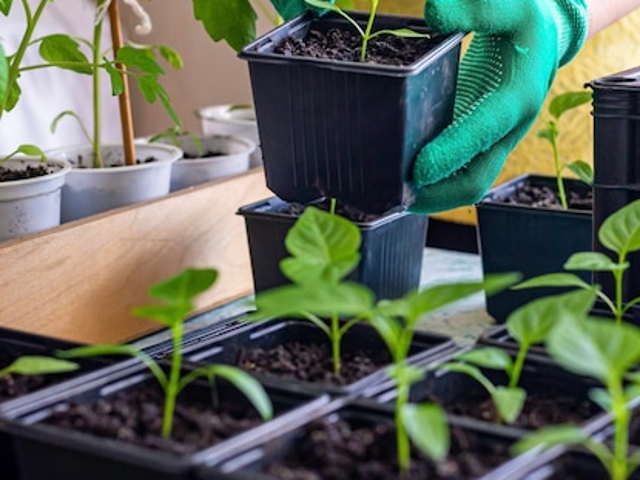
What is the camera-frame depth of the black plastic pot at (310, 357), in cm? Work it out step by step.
Edge pixels: (188, 360), (448, 340)
Real size across the line of sight ≈ 17.7 cm
Size in the image = √((448 − 188)² + (360 − 340)²) = 261 px
Focal length ≈ 1250 px
Distance from the camera = focal length × real size ÷ size in the image = 1250 × 17.7 ÷ 261 = 84.8 cm
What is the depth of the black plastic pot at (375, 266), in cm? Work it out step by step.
Edge pixels: (237, 213), (428, 222)
Real size across the line of sight ≈ 17.0 cm
Size in the image = √((428 − 237)² + (222 − 213)²) = 191 px
Distance from the camera = focal length × real size ÷ size in the image = 1250 × 17.0 ÷ 191 = 111.3 cm
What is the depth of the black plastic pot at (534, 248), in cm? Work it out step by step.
Edge pixels: (505, 183), (504, 322)
Real size across the line of sight ≈ 12.3 cm
Size in the image = √((505 − 504)² + (322 − 183)²) = 139 px
Distance from the camera = focal length × real size ÷ size in the image = 1250 × 12.3 ÷ 139 = 110.6 cm
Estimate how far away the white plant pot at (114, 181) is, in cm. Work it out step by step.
Edge pixels: (62, 189), (172, 170)
Real size across the line of sight ≈ 11.1 cm
Size in the image = √((172 − 62)² + (189 − 170)²) = 112 px
Distance from the camera = focal length × real size ÷ size in the image = 1250 × 11.1 ÷ 112 = 123.9 cm
